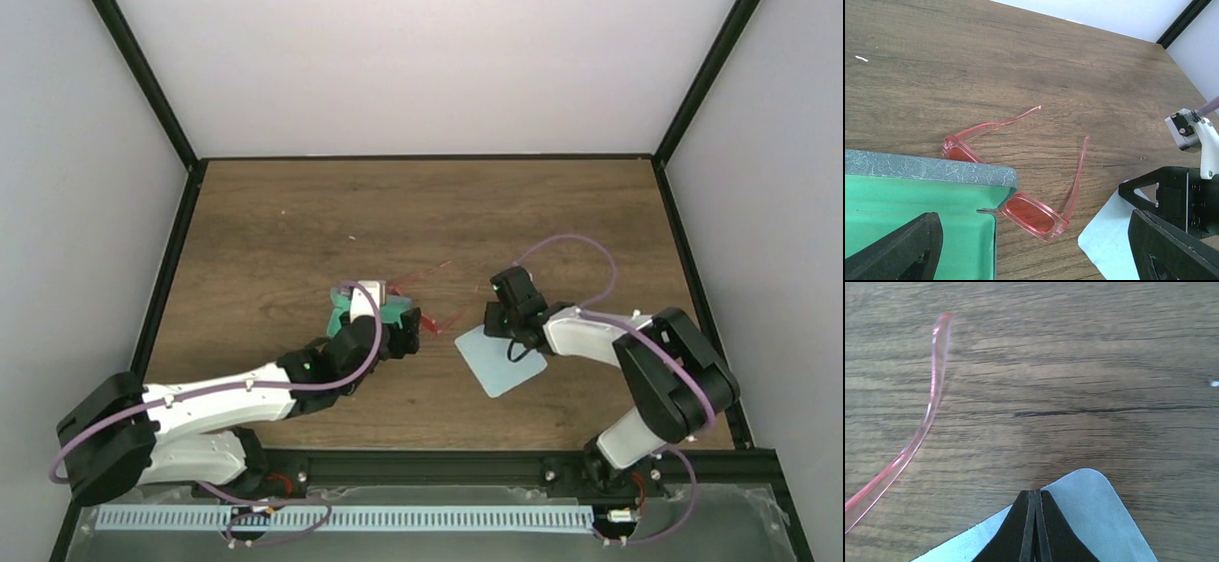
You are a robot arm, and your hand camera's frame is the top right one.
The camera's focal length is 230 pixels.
How should I move, left or right, to get my gripper in line with the light blue cloth near (1108, 239)? Answer in JSON. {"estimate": "right"}
What about the sunglasses near (1027, 214), within 0.26 m of the jaw tips? Answer in JSON. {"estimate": true}
Please estimate how far the light blue cloth near (1108, 239) lies ahead of the gripper tips along its pointing axis. [m] Answer in JSON. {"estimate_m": 0.12}
